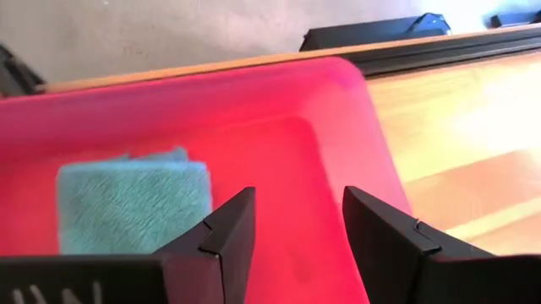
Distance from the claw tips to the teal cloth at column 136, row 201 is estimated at 106mm.
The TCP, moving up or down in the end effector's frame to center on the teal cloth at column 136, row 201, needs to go 26mm down.
